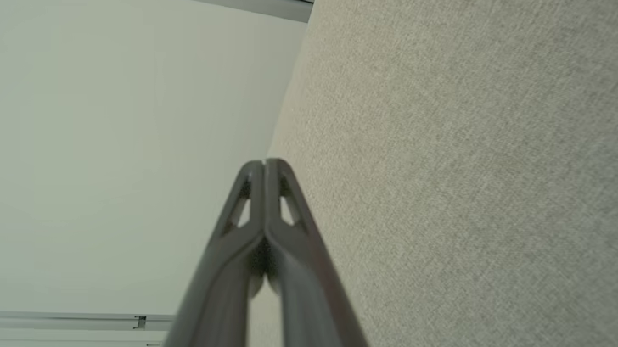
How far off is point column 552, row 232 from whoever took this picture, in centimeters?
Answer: 17.3 centimeters
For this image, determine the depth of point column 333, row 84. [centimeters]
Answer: 34.3 centimeters
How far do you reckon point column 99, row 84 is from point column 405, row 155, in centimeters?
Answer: 72.1 centimeters
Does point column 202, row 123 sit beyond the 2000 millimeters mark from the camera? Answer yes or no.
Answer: No
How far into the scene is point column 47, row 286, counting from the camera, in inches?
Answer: 42.3 inches
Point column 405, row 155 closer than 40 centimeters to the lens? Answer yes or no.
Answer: Yes
